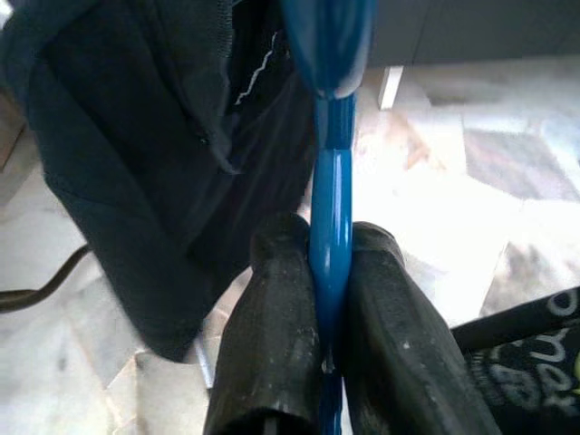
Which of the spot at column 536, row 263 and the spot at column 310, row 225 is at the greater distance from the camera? the spot at column 536, row 263
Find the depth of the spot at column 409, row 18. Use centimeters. 85.2 centimeters
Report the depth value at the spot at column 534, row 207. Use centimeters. 97.1 centimeters
